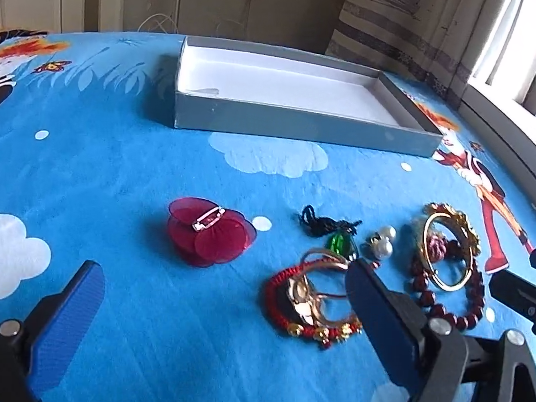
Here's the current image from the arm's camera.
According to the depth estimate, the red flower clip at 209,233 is 0.158 m from the camera.
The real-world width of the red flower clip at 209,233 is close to 0.046 m.
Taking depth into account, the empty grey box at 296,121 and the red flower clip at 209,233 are 0.143 m apart.
